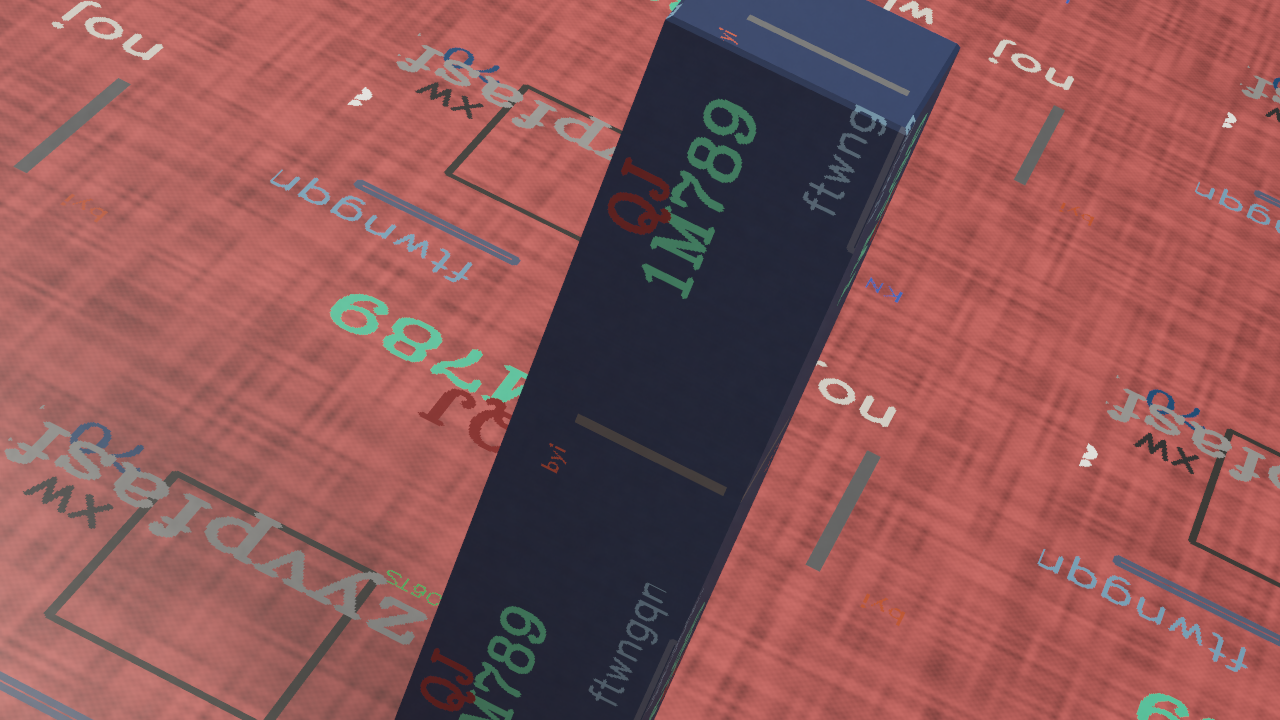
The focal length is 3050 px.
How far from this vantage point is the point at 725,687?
2.217ft

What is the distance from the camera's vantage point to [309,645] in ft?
2.110

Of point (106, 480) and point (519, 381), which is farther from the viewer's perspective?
point (519, 381)

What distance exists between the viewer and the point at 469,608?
0.576 meters

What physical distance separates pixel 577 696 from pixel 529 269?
8.64 inches

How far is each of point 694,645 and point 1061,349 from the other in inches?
7.55

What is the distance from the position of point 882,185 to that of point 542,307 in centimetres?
27.2

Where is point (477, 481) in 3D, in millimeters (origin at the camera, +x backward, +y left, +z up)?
(-704, 38, -28)

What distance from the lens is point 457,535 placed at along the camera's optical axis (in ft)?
2.254

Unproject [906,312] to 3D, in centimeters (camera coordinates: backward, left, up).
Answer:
(-82.0, -7.2, 1.3)

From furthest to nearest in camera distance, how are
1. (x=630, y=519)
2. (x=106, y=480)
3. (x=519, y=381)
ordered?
(x=519, y=381), (x=106, y=480), (x=630, y=519)

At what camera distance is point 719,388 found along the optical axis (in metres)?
0.534

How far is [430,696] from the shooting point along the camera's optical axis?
590 millimetres

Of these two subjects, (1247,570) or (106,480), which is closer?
(106,480)

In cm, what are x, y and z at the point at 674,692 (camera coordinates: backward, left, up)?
(-66.9, -0.8, -7.3)

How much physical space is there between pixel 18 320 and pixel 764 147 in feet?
0.822

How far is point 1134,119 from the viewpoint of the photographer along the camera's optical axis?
37.41 inches

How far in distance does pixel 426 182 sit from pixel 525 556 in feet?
0.807

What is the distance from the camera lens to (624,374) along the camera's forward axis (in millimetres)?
539

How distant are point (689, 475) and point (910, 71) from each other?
0.084 metres

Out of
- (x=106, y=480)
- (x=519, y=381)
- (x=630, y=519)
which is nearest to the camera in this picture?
(x=630, y=519)

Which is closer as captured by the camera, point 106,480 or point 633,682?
point 633,682

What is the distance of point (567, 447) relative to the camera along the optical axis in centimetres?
55.1
